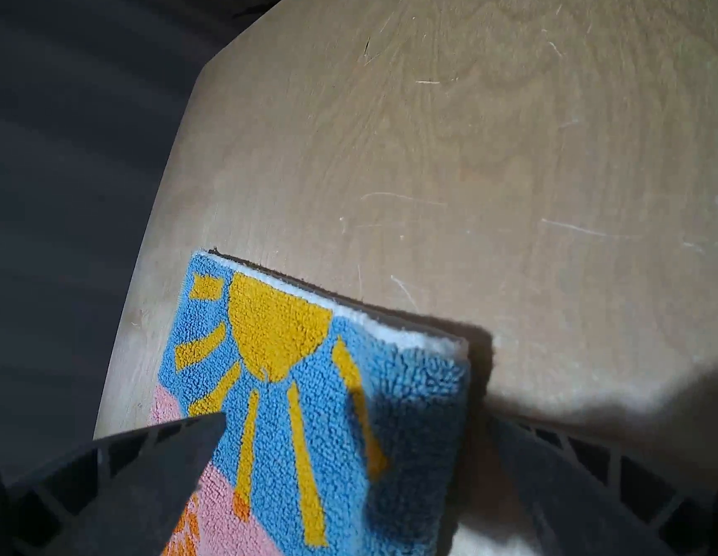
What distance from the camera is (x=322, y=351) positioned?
0.537ft

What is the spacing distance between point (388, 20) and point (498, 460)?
0.226 metres

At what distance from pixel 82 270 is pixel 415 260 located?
3.274 feet

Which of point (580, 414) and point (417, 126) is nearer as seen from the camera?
point (580, 414)

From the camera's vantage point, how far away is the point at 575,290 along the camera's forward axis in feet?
0.359

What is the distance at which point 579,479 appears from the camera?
7.0 centimetres

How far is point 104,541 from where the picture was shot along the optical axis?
0.198 ft

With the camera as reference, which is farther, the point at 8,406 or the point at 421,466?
the point at 8,406

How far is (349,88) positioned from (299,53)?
99 millimetres

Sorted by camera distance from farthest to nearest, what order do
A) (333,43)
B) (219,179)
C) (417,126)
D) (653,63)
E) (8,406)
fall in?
(8,406), (219,179), (333,43), (417,126), (653,63)

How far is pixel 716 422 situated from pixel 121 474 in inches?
4.89

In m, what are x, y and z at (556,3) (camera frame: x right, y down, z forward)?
(0.073, -0.103, 0.139)

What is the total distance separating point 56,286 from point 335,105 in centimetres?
93.7

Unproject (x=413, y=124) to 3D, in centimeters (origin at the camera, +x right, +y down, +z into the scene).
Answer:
(2.4, -6.8, 18.0)

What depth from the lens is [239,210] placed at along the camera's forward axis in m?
0.300

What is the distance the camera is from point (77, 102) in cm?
83.4

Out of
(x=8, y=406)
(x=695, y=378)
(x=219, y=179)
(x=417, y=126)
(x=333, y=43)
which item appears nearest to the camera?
(x=695, y=378)

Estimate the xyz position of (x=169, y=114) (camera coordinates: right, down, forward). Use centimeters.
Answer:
(-46.1, -40.3, 96.4)

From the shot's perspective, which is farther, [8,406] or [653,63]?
[8,406]

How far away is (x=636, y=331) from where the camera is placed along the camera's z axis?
9.5 centimetres

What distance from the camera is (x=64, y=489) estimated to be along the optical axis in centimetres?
6.4

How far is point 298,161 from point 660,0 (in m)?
0.195

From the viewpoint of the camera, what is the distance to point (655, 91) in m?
0.105
